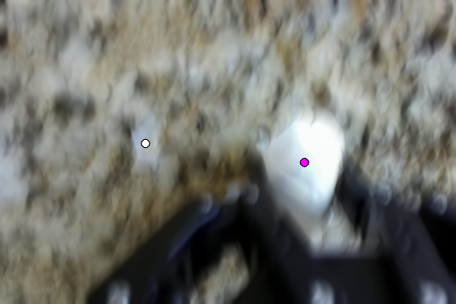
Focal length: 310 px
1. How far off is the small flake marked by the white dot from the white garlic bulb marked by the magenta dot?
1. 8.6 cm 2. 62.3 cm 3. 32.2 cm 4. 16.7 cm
1
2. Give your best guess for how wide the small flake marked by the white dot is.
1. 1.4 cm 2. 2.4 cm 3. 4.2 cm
1
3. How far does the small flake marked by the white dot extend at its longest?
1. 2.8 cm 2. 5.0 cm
1
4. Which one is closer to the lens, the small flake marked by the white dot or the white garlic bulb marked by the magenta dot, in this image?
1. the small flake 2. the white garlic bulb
2
